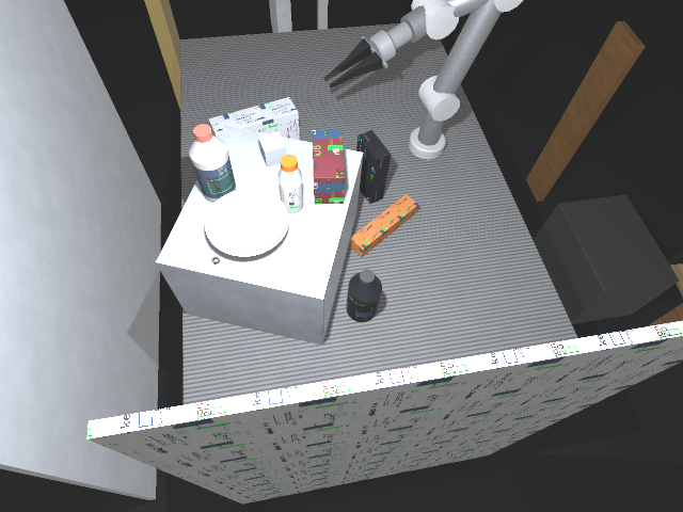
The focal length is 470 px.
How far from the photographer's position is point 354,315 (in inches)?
40.18

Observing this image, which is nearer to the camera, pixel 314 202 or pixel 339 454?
pixel 314 202

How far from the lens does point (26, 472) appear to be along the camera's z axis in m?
0.903

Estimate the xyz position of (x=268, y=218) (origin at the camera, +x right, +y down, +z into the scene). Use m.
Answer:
(-0.140, -0.073, 0.897)

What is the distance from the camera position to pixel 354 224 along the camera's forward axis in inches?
46.44

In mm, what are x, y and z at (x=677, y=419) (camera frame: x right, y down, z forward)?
(1287, 628, 1793)

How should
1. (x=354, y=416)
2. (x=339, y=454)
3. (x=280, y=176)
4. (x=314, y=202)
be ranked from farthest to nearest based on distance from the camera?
(x=339, y=454), (x=314, y=202), (x=280, y=176), (x=354, y=416)

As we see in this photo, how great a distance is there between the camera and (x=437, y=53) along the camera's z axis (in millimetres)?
1547

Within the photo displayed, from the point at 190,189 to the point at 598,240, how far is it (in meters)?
1.524

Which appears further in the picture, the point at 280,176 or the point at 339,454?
the point at 339,454

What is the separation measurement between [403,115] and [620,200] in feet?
3.692

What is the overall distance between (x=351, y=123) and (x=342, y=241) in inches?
16.40

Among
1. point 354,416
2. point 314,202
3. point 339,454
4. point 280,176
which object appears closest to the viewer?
point 354,416

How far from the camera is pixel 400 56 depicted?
1533mm

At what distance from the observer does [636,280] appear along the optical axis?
1.737 metres

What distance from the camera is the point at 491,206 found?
1226mm

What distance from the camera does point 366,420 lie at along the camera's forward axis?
2.403 ft

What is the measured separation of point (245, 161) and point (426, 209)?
0.488 metres

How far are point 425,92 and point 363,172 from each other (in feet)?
0.828

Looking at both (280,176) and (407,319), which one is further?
(407,319)

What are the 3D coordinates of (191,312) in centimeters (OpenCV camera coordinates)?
(-32.7, 12.2, 102.0)

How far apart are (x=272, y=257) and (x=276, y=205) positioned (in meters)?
0.105

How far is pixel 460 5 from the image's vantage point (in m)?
0.980
